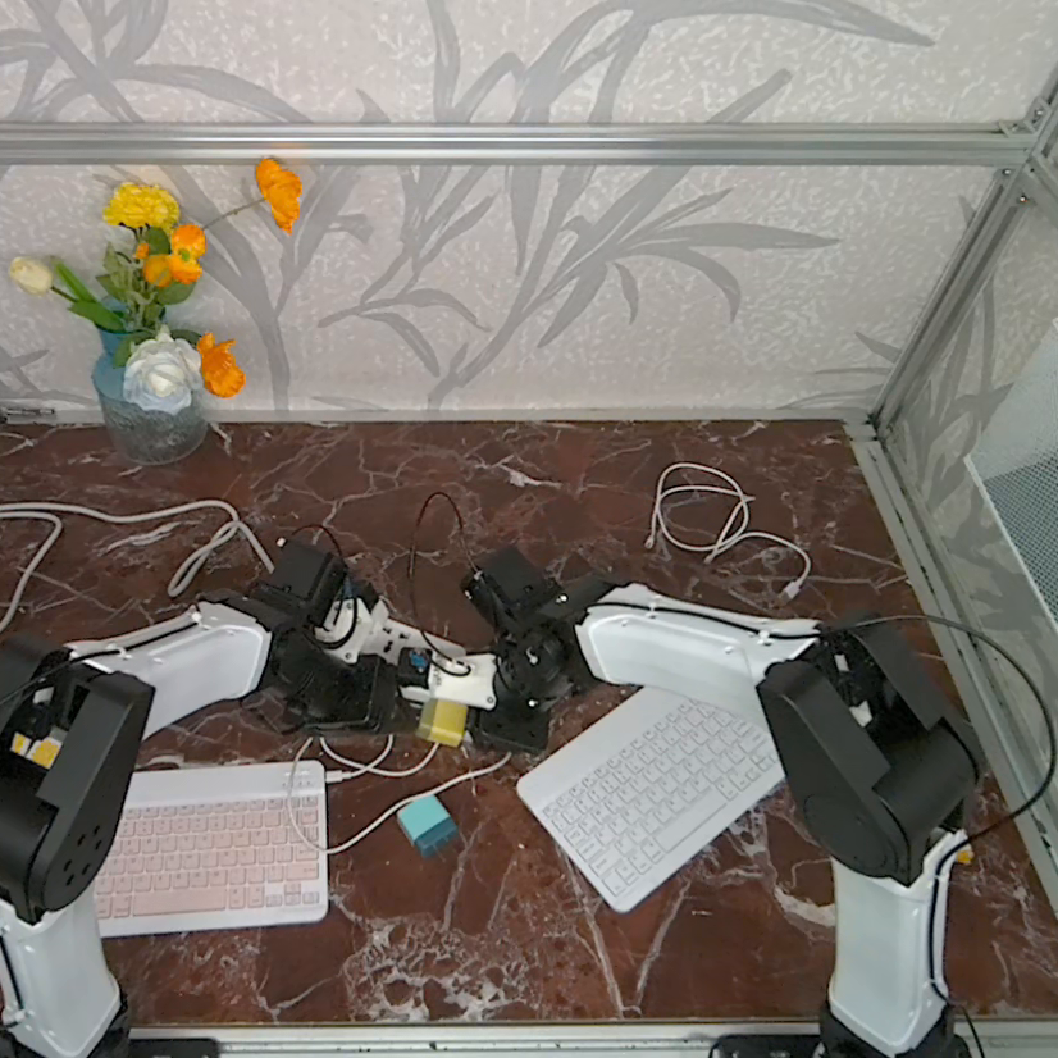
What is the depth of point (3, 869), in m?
0.486
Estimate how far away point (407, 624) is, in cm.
101.9
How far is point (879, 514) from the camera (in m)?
1.149
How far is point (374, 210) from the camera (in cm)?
105.0
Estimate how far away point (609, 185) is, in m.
1.032
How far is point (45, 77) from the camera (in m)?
0.926
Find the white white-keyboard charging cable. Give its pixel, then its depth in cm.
(696, 510), 114.2 cm
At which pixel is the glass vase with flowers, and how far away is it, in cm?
(154, 378), 89.9 cm
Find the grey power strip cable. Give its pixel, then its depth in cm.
(146, 500), 114.9 cm
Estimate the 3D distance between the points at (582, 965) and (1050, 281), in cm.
83.1
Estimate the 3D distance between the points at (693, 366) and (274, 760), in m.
0.724
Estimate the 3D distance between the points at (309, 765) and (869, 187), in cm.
85.8
